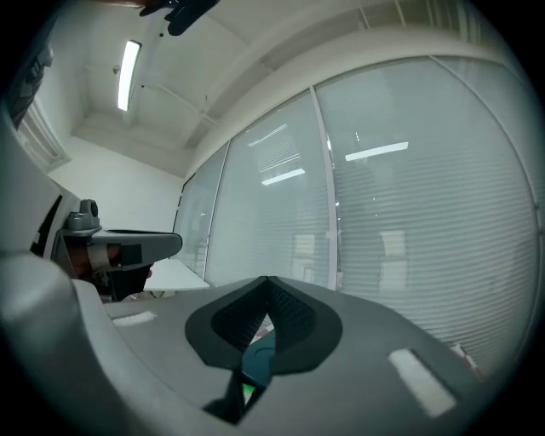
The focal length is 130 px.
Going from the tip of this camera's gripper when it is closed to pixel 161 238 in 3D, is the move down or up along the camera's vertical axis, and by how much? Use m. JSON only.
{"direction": "up", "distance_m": 0.028}

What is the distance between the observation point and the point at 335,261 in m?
0.450

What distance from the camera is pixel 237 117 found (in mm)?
1495

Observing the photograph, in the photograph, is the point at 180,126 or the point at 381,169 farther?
the point at 180,126

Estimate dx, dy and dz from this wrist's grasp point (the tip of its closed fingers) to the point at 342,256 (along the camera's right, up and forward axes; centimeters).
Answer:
(27.6, -10.5, 33.8)

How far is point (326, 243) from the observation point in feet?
1.619

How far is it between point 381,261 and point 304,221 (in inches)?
13.60

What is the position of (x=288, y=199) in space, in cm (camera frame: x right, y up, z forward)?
(8.3, 8.2, 66.2)

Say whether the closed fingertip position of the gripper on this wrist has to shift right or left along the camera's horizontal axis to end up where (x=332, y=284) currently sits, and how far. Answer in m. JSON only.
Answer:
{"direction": "right", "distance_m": 0.236}

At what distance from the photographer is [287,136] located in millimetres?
785

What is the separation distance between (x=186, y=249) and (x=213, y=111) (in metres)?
2.478

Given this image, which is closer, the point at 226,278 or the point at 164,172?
the point at 226,278

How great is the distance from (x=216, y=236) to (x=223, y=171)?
66.8 cm

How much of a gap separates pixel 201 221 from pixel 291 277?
1.166 m

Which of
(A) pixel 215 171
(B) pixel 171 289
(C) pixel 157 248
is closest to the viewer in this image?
(C) pixel 157 248

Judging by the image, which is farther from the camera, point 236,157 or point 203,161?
point 203,161

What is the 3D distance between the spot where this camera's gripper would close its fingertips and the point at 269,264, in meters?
0.567

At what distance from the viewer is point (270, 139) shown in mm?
892

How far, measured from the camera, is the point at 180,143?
8.457 ft

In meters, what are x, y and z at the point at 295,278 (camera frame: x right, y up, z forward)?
(0.104, -0.282, 0.531)

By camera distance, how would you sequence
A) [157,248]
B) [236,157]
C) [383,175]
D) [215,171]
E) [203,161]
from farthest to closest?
[203,161] → [215,171] → [236,157] → [383,175] → [157,248]

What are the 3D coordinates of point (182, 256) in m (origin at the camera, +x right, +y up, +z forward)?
(-1.229, -0.569, 1.514)

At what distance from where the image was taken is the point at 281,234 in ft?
2.095

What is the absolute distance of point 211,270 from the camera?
96.5 cm

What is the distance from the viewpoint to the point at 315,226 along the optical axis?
1.769 feet

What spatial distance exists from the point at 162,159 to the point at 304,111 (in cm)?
329.0

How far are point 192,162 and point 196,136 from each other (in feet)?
2.171
